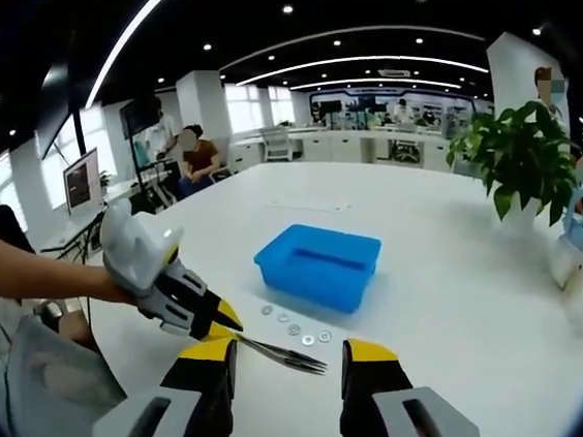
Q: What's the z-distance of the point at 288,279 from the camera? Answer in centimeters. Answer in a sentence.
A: From the lens, the point at 288,279 is about 30.3 centimeters away.
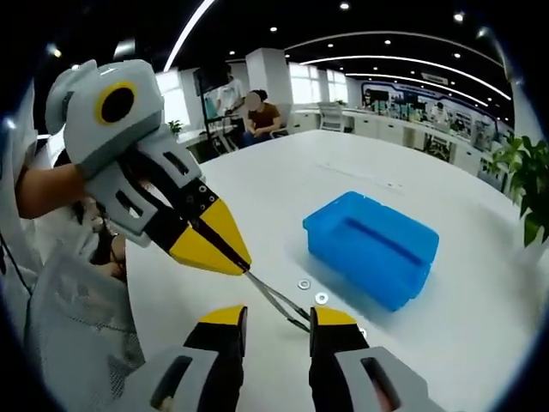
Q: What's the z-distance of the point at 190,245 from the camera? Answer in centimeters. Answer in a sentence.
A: From the lens, the point at 190,245 is about 9.7 centimeters away.
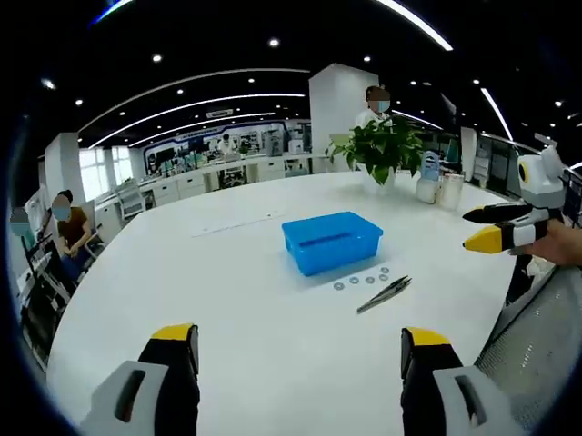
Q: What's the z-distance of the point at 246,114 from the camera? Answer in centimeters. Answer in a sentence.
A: From the lens, the point at 246,114 is about 435.9 centimeters away.
